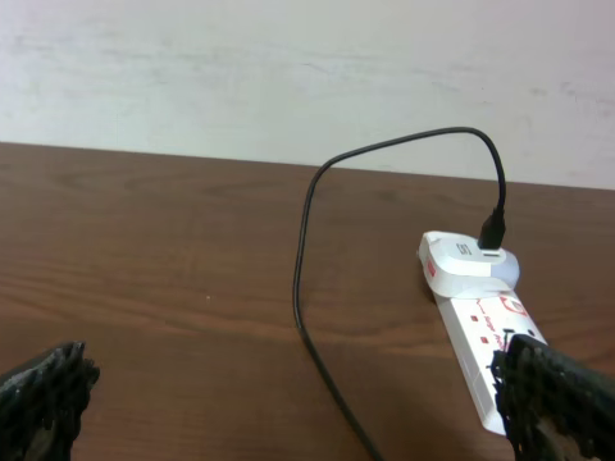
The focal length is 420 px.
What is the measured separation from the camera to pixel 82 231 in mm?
427

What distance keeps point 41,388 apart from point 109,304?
28.4cm

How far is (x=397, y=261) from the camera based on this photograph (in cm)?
41.8

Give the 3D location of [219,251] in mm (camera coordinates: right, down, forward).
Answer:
(-88, 21, 412)

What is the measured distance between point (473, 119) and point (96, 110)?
20.83 inches

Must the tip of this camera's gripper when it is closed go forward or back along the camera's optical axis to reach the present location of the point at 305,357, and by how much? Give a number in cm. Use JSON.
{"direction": "forward", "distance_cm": 21.3}

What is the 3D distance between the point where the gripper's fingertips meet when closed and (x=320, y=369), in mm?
216

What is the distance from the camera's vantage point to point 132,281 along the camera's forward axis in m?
0.36

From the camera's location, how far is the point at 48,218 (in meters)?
0.44

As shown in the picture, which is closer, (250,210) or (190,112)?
(250,210)

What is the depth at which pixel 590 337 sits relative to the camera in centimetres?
36.2

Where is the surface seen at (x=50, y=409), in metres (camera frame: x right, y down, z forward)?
(-0.052, 0.036, 0.080)

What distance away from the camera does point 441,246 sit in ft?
1.16

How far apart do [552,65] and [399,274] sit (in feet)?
1.21

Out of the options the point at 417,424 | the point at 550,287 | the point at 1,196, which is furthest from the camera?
the point at 1,196

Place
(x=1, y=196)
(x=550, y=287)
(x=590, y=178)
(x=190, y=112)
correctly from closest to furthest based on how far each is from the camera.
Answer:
1. (x=550, y=287)
2. (x=1, y=196)
3. (x=190, y=112)
4. (x=590, y=178)

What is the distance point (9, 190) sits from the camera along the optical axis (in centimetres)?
48.6

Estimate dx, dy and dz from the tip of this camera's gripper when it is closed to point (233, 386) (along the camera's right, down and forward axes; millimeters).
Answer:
(-45, 72, 186)

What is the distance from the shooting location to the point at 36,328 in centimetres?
30.9

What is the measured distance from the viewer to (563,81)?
0.56 m

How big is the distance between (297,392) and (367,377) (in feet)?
0.17

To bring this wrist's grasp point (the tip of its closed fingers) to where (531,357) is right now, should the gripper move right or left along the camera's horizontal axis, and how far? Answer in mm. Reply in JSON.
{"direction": "right", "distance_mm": 49}

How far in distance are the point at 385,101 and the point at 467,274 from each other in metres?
0.31

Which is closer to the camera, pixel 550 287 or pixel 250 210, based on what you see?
pixel 550 287

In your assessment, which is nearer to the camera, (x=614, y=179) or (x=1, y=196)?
(x=1, y=196)

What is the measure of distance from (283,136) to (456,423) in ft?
1.42

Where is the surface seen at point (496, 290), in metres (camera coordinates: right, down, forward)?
(0.154, 0.049, 0.348)
